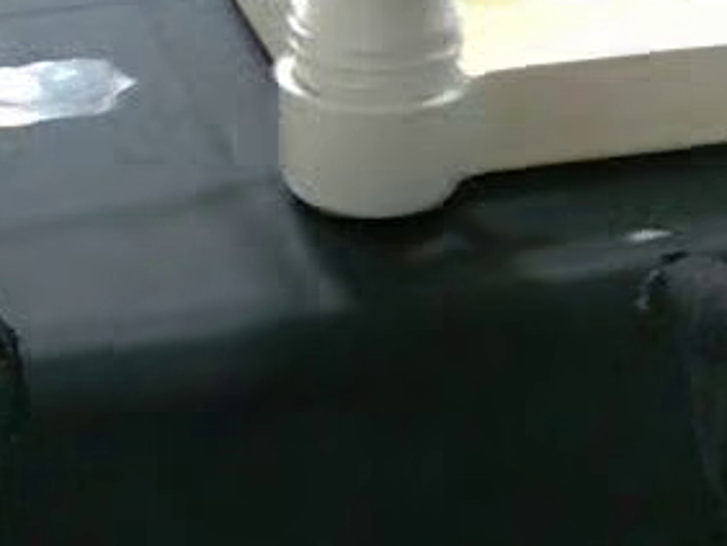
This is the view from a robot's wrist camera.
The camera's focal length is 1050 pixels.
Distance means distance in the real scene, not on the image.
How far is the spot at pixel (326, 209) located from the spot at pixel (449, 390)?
about 72 millimeters
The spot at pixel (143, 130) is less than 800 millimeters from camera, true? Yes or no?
yes
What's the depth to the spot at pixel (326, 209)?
about 336 millimeters
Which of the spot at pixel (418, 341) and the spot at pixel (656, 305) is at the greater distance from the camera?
the spot at pixel (418, 341)
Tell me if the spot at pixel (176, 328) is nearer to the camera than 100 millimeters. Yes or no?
no
